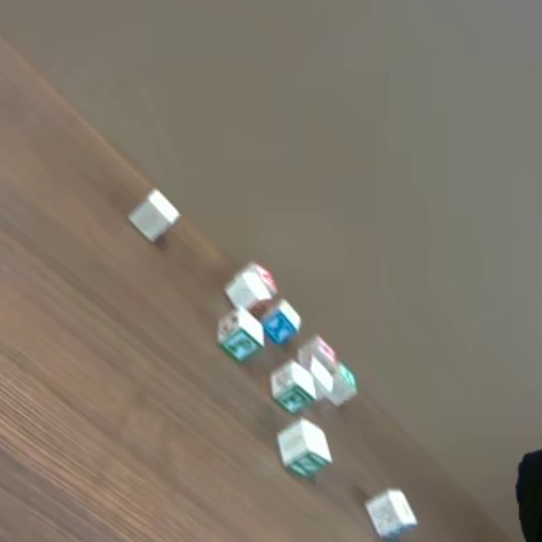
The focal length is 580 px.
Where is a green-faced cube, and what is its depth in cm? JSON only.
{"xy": [303, 449], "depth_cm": 46.7}
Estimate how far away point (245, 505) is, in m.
0.40
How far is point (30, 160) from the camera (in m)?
0.47
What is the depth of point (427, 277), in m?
0.66
